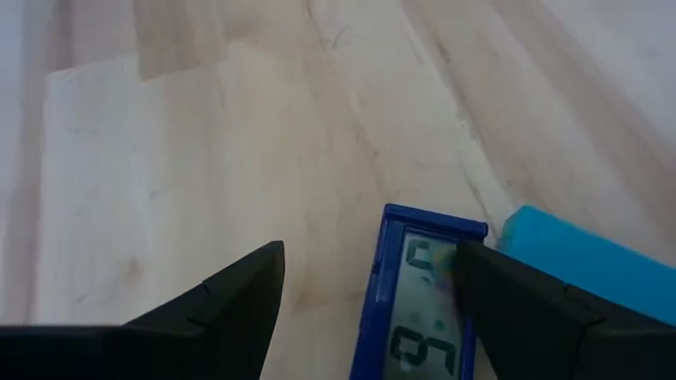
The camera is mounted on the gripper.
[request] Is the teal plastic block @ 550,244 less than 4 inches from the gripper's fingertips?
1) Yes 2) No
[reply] 1) Yes
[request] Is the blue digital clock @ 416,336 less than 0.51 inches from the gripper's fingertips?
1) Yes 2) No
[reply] 2) No
